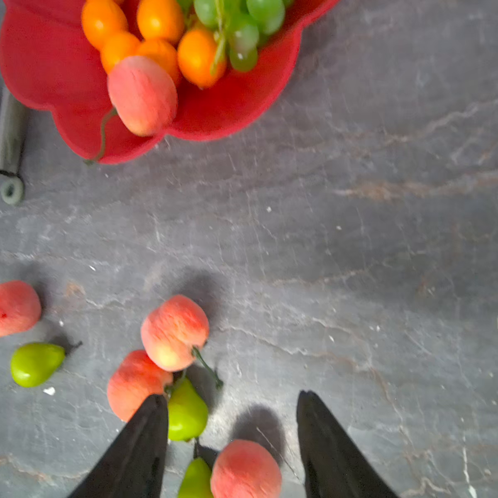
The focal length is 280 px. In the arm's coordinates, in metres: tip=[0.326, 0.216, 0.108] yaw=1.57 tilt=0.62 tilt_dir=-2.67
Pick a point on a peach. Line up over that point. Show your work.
Peach: pixel (8, 308)
Spot straight below the gripper: (272, 338)
Offset right in the image ~ -0.196 m
Offset up in the image ~ 0.016 m
Image right, in the arm's axes = (cos(yaw), sin(yaw)) = (cos(1.57), sin(1.57)) = (0.001, 1.000)
Image up, in the arm's axes = (-sin(yaw), cos(yaw)) = (-1.000, 0.001)
Move = offset right * image right + offset up * image up = -0.196 * (0.001, 1.000) + 0.016 * (-1.000, 0.001) = (-0.016, -0.196) m
New position = tip + move = (0.326, 0.216) + (-0.016, -0.196) = (0.310, 0.020) m
Distance to move = sqrt((-0.016)**2 + (-0.196)**2) = 0.197 m
Lined up already (within 0.02 m)? 0.197 >= 0.02, so no
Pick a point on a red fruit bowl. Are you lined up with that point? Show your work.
Red fruit bowl: pixel (54, 76)
Spot straight below the gripper: (272, 338)
Offset right in the image ~ -0.152 m
Offset up in the image ~ 0.177 m
Image right, in the arm's axes = (cos(yaw), sin(yaw)) = (cos(1.57), sin(1.57)) = (0.001, 1.000)
Image up, in the arm's axes = (-sin(yaw), cos(yaw)) = (-1.000, 0.001)
Move = offset right * image right + offset up * image up = -0.152 * (0.001, 1.000) + 0.177 * (-1.000, 0.001) = (-0.177, -0.152) m
New position = tip + move = (0.326, 0.216) + (-0.177, -0.152) = (0.149, 0.064) m
Distance to move = sqrt((-0.177)**2 + (-0.152)**2) = 0.233 m
Lined up (within 0.02 m)? 0.233 >= 0.02, so no
